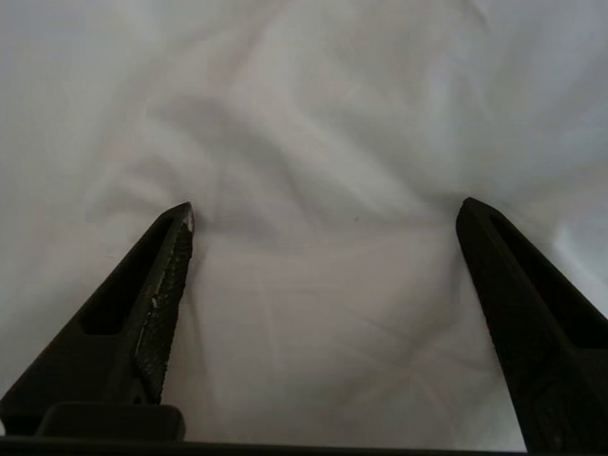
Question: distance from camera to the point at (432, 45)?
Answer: 13.1 cm

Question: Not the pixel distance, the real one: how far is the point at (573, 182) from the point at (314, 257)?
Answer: 8.4 cm

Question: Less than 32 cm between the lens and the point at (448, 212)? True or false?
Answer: True

